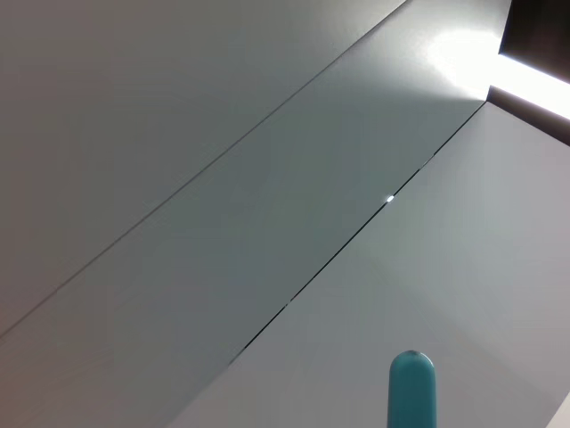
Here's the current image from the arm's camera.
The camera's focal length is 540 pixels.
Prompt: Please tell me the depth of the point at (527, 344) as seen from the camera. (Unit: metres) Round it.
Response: The estimated depth of the point at (527, 344) from the camera is 0.85 metres.

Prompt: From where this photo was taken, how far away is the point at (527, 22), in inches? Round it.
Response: In this image, the depth of the point at (527, 22) is roughly 95 inches.

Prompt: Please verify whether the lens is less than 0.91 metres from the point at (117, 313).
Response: Yes

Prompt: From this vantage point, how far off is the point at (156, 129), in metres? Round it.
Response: The point at (156, 129) has a depth from the camera of 0.46 metres.

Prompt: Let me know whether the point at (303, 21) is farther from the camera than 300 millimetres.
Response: Yes

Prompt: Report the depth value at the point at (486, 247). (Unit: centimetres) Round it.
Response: Relative to the camera, the point at (486, 247) sits at a depth of 94 centimetres.

